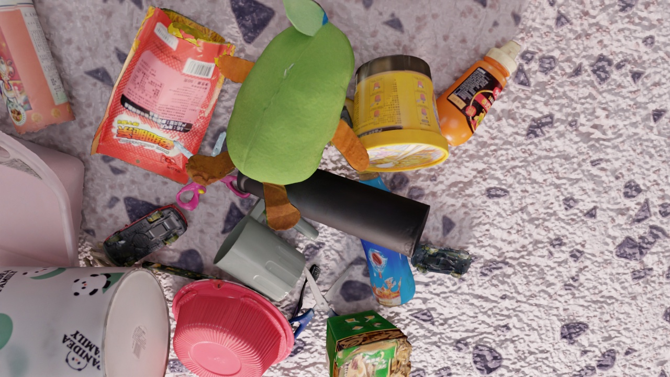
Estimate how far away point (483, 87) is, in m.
0.583
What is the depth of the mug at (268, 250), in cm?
67.6
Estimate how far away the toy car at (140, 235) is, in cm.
67.3
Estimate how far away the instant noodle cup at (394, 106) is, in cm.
58.1
